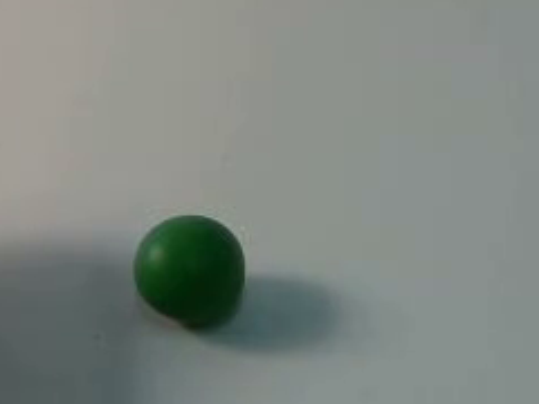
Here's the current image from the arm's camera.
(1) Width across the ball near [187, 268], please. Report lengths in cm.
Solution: 4.4 cm
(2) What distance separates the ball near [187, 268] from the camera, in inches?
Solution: 21.0 in
